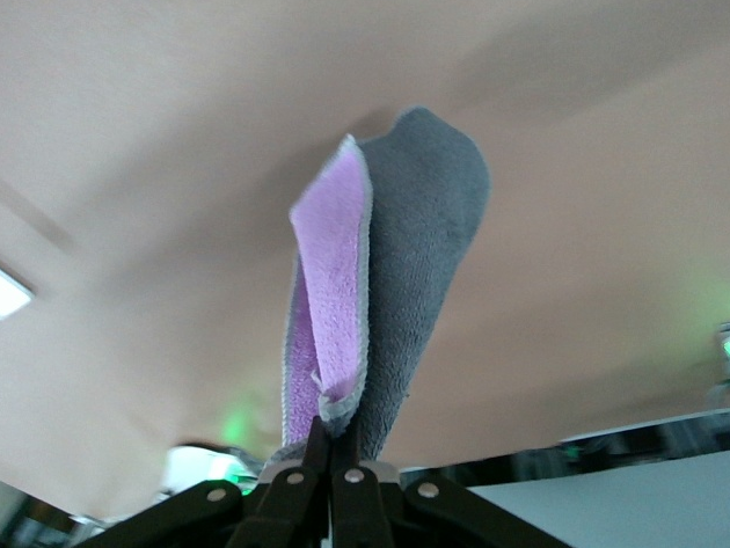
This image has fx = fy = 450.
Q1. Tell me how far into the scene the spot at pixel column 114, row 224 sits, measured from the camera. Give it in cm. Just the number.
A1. 56.2

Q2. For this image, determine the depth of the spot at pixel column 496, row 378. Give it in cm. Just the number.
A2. 68.9

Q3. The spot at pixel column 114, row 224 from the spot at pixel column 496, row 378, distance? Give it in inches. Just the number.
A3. 22.8

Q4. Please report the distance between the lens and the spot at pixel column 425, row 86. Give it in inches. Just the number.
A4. 16.7

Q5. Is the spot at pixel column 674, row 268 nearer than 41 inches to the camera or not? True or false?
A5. True

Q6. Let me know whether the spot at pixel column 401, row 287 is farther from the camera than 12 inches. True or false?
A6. False

